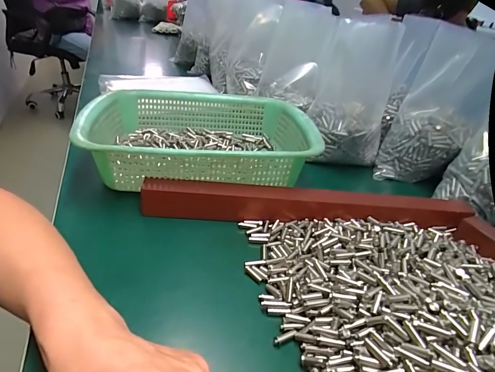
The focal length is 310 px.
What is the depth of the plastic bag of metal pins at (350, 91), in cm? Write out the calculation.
Opposite edges: (368, 15), (336, 163)
Actual span ~ 24.1 cm
Span in the image = sqrt((368 - 336)**2 + (163 - 15)**2) = 151 px
Depth = focal length * actual span / span in the image = 310 * 24.1 / 151 = 49.5 cm
